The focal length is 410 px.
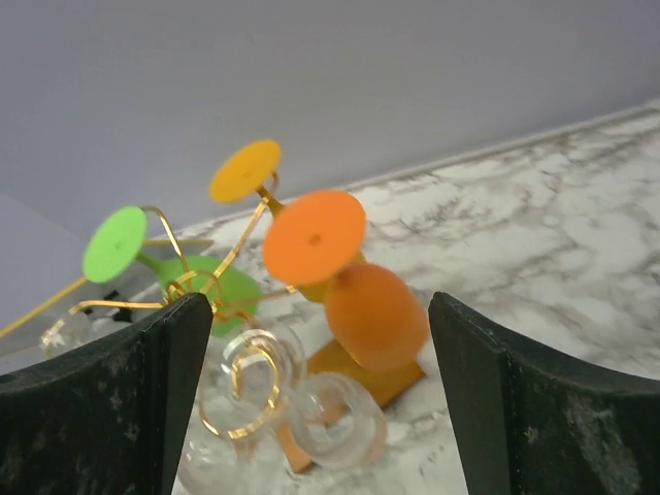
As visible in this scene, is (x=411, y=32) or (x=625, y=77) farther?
(x=625, y=77)

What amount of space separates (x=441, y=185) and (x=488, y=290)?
205 mm

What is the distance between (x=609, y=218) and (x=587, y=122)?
0.589ft

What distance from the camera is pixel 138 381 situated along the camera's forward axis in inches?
3.77

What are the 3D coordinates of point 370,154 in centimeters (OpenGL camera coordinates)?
(6.5, 16.8, -70.5)

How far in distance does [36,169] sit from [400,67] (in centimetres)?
68.6

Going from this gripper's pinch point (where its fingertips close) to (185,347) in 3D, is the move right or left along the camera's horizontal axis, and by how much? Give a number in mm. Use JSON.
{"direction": "left", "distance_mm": 40}

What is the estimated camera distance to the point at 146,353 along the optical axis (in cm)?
10.0

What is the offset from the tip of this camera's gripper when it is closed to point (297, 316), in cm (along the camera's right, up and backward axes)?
(-5.2, -8.7, -50.9)

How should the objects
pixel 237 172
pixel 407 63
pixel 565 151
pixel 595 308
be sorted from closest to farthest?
pixel 237 172
pixel 595 308
pixel 407 63
pixel 565 151

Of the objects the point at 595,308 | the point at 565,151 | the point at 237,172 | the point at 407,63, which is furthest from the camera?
the point at 565,151

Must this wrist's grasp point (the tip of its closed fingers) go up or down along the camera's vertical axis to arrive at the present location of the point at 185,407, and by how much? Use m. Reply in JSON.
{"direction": "down", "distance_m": 0.029}

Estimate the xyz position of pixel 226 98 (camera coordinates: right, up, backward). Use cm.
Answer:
(-16.1, 22.8, -60.4)

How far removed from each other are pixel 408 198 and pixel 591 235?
27.3 centimetres

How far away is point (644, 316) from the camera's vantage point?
18.07 inches

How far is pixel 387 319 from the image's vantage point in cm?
32.9

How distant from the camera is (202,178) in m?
0.766

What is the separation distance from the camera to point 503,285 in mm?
544

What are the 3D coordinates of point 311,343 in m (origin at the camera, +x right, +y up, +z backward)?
(-0.033, -0.143, -0.621)

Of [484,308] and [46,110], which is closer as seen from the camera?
[484,308]

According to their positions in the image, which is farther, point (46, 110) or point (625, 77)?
point (46, 110)

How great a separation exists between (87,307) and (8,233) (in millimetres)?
306

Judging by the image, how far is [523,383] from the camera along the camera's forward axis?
0.075m

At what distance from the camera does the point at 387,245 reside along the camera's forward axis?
0.654 metres

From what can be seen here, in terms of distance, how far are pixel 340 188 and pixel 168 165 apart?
319 millimetres

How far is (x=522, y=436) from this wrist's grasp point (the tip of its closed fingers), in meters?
0.086

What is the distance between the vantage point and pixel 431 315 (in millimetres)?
146
